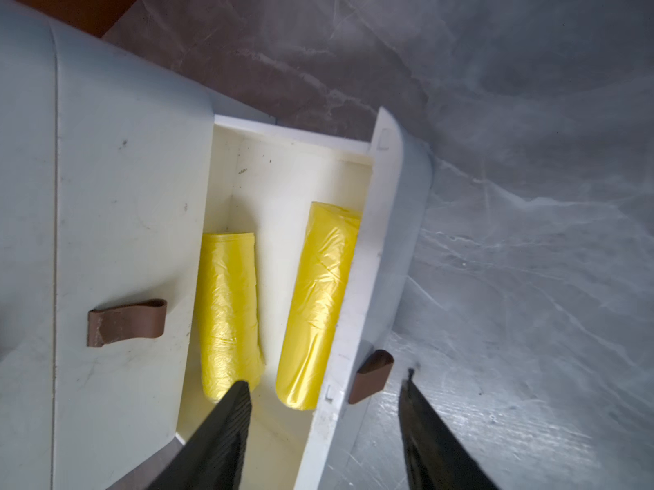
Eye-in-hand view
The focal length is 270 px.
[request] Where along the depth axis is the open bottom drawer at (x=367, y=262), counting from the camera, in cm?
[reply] 12 centimetres.
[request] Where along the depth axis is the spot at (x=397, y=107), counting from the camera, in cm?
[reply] 19 centimetres.
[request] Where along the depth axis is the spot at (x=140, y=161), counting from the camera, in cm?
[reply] 14 centimetres.
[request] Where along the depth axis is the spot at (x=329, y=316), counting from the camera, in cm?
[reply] 16 centimetres.
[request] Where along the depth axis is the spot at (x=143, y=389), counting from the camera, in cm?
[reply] 18 centimetres.
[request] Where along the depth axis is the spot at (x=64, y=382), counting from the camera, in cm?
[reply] 14 centimetres.
